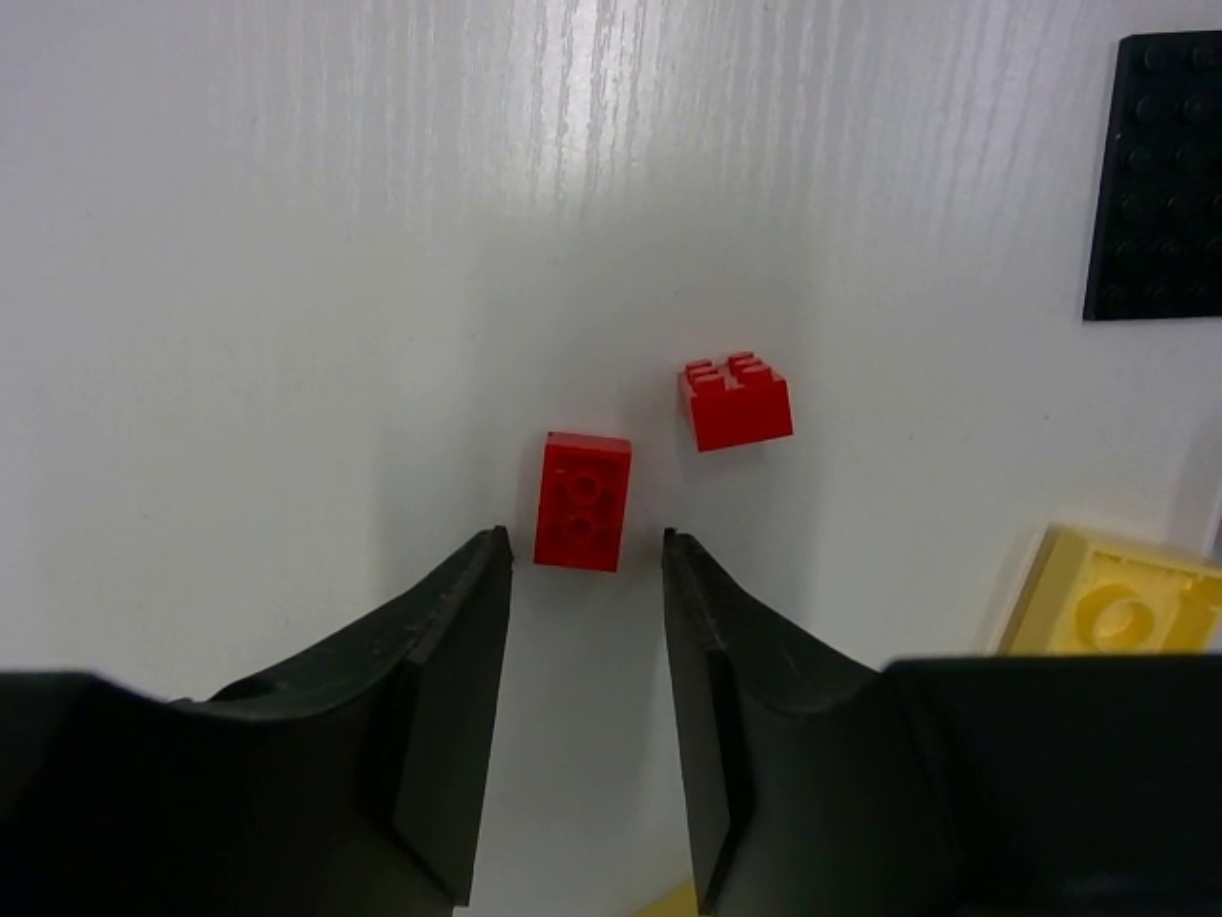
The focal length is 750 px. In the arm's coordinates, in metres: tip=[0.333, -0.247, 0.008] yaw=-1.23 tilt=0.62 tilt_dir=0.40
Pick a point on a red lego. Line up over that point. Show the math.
Red lego: pixel (583, 491)
Where the gripper would land: (584, 552)
Gap right in the picture ≈ 0.001 m
Gap up in the picture ≈ 0.015 m
Picture right, in the arm's axes = (cos(yaw), sin(yaw)) = (cos(-1.23), sin(-1.23)) = (0.334, -0.942)
Picture up, in the arm's axes = (-sin(yaw), cos(yaw)) = (0.942, 0.334)
Move = gap right * picture right + gap up * picture up = 0.001 * (0.334, -0.942) + 0.015 * (0.942, 0.334) = (0.014, 0.004) m
New position = tip + move = (0.333, -0.247) + (0.014, 0.004) = (0.347, -0.243) m
Length of the move = sqrt(0.014^2 + 0.004^2) = 0.015 m
Already lined up (within 0.02 m)? 0.015 < 0.02, so yes
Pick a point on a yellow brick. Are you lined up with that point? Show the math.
Yellow brick: pixel (1110, 597)
Where the gripper would land: (584, 552)
Gap right in the picture ≈ 0.100 m
Gap up in the picture ≈ -0.006 m
Picture right, in the arm's axes = (cos(yaw), sin(yaw)) = (cos(-1.23), sin(-1.23)) = (0.334, -0.942)
Picture up, in the arm's axes = (-sin(yaw), cos(yaw)) = (0.942, 0.334)
Move = gap right * picture right + gap up * picture up = 0.100 * (0.334, -0.942) + (-0.006) * (0.942, 0.334) = (0.028, -0.096) m
New position = tip + move = (0.333, -0.247) + (0.028, -0.096) = (0.361, -0.343) m
Length of the move = sqrt(0.028^2 + (-0.096)^2) = 0.100 m
Lined up (within 0.02 m)? 0.100 >= 0.02, so no
